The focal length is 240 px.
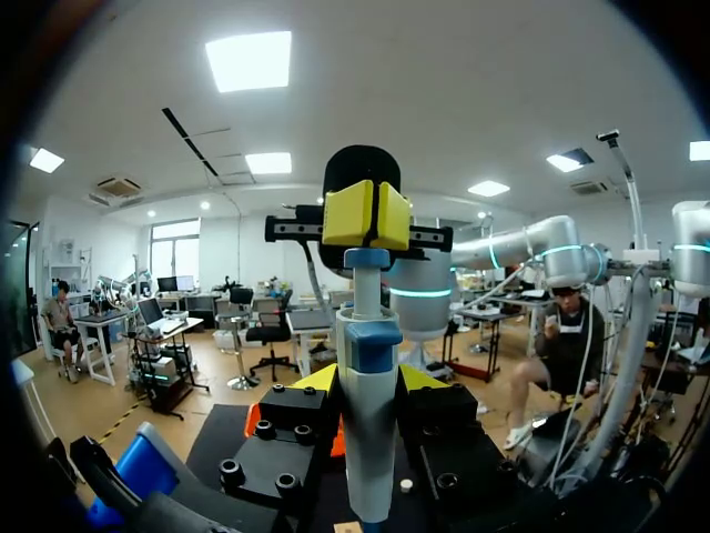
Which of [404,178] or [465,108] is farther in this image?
[404,178]

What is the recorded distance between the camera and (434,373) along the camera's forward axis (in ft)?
7.374

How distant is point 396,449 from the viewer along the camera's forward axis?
0.456 m

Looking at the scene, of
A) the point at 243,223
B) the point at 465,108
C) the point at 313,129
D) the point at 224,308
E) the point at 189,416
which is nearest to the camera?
the point at 189,416

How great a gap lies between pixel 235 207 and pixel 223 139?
2.510 m

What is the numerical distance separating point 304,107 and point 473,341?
3929 mm

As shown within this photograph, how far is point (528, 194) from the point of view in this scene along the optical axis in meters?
3.795

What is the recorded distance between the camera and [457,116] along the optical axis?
5.872 feet

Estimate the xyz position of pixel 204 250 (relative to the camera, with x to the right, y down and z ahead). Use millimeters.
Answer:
(-3746, -644, 4504)

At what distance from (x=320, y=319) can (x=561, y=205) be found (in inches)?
235.61

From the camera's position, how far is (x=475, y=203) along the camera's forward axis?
462.9cm

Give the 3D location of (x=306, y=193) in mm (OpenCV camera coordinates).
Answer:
(-1066, -1507, 3930)

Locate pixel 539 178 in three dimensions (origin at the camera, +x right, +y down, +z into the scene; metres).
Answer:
(2.908, -1.680, 2.904)

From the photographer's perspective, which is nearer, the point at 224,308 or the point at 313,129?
the point at 313,129

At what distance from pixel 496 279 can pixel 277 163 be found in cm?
491.7

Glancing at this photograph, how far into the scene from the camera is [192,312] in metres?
4.085

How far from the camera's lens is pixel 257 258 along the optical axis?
15.825ft

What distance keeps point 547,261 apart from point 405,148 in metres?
2.642

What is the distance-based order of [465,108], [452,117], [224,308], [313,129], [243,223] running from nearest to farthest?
1. [465,108]
2. [452,117]
3. [313,129]
4. [224,308]
5. [243,223]

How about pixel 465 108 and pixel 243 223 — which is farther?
pixel 243 223

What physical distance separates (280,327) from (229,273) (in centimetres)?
310.1

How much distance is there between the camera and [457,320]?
4.369 m

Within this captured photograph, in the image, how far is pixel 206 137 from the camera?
1.741 meters
